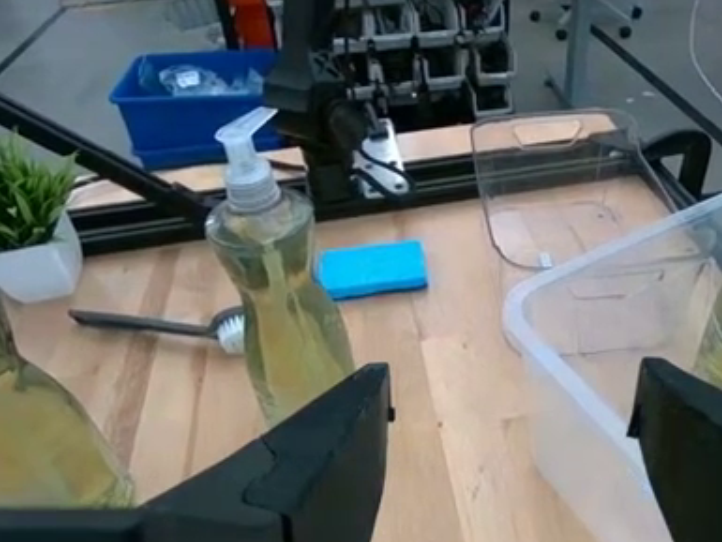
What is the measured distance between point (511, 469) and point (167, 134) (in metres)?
2.119

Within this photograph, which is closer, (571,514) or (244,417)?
(571,514)

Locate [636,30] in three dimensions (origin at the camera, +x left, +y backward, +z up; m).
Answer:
(-1.609, -3.337, 1.409)

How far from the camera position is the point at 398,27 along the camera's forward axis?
217.9cm

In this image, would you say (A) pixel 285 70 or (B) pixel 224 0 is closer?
(A) pixel 285 70

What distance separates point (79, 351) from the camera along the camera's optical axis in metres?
0.594

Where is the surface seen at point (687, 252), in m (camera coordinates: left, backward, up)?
(-0.247, -0.427, 0.015)

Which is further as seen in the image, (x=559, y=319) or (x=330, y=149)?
(x=330, y=149)

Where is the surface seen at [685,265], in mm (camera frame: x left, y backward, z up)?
(-246, -428, 5)

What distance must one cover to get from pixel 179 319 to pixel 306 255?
0.279 metres

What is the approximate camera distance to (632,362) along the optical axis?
467 millimetres

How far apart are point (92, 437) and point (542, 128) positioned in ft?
2.032

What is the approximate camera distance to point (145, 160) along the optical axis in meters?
2.352

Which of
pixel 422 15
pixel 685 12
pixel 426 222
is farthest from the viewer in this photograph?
pixel 685 12

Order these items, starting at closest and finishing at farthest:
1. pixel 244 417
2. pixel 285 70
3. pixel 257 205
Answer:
pixel 257 205
pixel 244 417
pixel 285 70

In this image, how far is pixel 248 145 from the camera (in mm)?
336

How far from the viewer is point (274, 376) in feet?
1.361

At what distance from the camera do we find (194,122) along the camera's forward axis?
225.4 cm

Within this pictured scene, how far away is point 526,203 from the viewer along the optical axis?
67.7 cm

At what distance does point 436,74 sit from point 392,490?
2.087 metres

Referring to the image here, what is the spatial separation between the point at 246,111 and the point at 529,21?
7.224 feet

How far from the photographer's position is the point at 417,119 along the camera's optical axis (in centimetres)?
239.7

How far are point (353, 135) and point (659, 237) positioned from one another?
1.108ft
